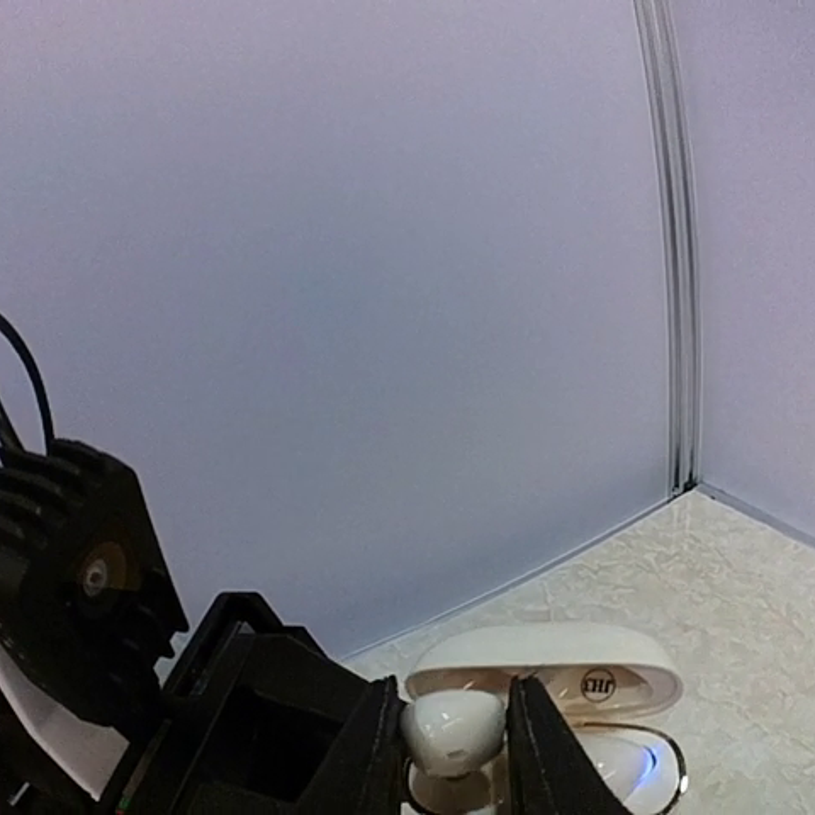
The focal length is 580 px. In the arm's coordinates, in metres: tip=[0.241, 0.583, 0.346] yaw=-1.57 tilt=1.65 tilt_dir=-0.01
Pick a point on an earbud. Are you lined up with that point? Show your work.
Earbud: at (452, 729)
Where the gripper would land if lowered vertically: (452, 704)
Gap right in the picture ≈ 0.000 m
Gap up in the picture ≈ -0.006 m
Picture right, in the arm's axes = (cos(yaw), sin(yaw)) = (cos(-1.57), sin(-1.57)) = (0.001, -1.000)
Picture up, in the arm's axes = (-sin(yaw), cos(yaw)) = (1.000, 0.001)
Move = gap right * picture right + gap up * picture up = 0.000 * (0.001, -1.000) + (-0.006) * (1.000, 0.001) = (-0.006, 0.000) m
Goal = tip + move = (0.241, 0.583) + (-0.006, 0.000) = (0.235, 0.583) m
Distance to move = sqrt((-0.006)^2 + 0.000^2) = 0.006 m
Lined up (within 0.02 m)? 0.006 < 0.02, so yes
